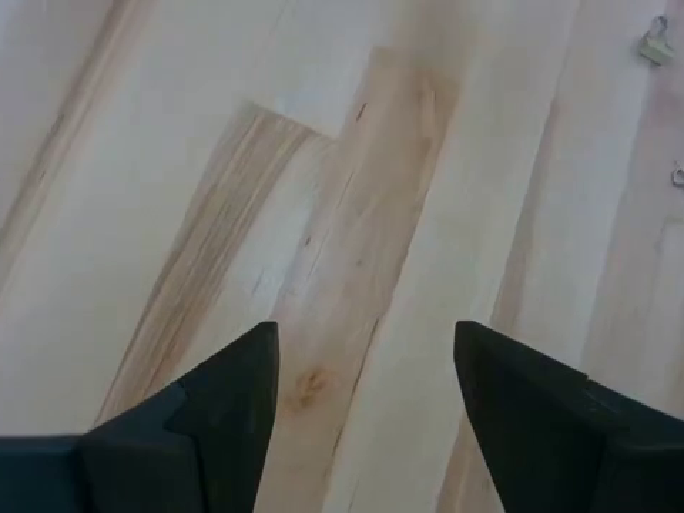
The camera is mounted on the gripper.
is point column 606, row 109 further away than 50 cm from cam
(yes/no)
No.
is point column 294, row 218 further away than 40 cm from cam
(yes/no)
No.
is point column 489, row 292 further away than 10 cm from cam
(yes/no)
Yes.
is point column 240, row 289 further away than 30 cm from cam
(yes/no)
No.
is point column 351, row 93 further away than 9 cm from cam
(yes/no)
Yes.
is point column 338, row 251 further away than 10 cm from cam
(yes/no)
Yes.
